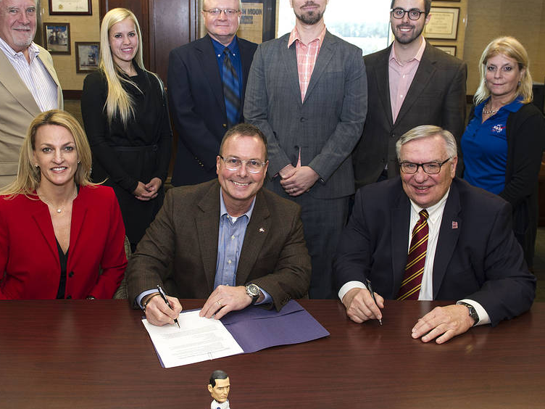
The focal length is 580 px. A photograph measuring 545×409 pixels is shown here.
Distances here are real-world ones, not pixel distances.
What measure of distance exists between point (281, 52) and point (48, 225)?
5.08 feet

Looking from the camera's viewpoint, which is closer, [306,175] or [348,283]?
[348,283]

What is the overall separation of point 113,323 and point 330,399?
0.73 meters

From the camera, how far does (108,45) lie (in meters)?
3.21

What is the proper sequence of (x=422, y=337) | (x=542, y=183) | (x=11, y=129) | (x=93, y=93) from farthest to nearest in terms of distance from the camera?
(x=542, y=183), (x=93, y=93), (x=11, y=129), (x=422, y=337)

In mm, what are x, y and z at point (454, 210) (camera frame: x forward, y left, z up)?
(2202, -676, -22)

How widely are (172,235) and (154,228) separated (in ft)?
0.26

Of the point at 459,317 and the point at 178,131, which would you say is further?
the point at 178,131

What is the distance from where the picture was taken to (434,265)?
2193 mm

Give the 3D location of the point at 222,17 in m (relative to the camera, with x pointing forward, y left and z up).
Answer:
(3.20, 0.28, 1.04)

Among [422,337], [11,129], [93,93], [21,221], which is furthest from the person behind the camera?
[93,93]

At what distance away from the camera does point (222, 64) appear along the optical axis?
3326 millimetres

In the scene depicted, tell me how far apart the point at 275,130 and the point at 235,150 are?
0.98 meters

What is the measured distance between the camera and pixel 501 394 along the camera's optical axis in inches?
60.0

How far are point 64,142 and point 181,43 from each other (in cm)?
441

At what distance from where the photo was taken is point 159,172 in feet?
11.5

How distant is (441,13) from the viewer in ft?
23.4

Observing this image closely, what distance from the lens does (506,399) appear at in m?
1.50

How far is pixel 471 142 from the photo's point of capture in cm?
337

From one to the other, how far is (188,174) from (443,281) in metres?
1.75

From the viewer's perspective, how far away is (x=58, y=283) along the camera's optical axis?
2243mm

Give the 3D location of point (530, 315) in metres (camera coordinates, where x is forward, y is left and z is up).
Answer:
(1.98, -0.85, -0.37)

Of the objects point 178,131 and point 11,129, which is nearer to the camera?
point 11,129
